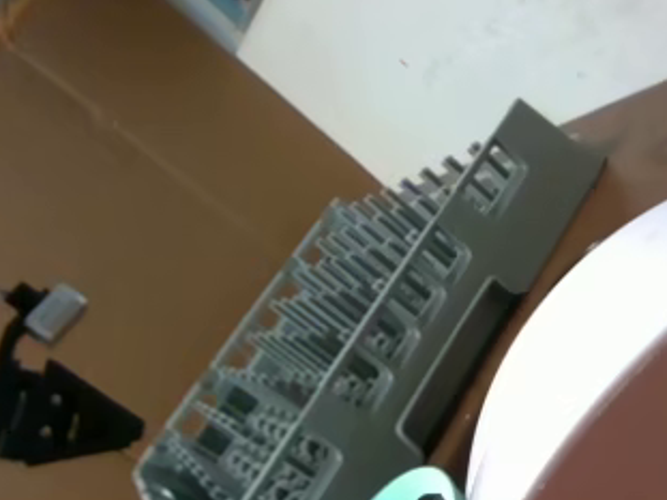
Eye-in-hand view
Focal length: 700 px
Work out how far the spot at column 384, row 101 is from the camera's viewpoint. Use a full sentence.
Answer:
The depth of the spot at column 384, row 101 is 97.8 cm.
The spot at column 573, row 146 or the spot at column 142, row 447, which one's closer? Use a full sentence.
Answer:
Of the spot at column 142, row 447 and the spot at column 573, row 146, the one in front from the camera's view is the spot at column 573, row 146.
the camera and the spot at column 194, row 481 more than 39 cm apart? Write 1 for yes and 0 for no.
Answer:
1
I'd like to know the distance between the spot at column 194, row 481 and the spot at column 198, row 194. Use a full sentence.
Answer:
The direct distance between the spot at column 194, row 481 and the spot at column 198, row 194 works out to 44.9 cm.
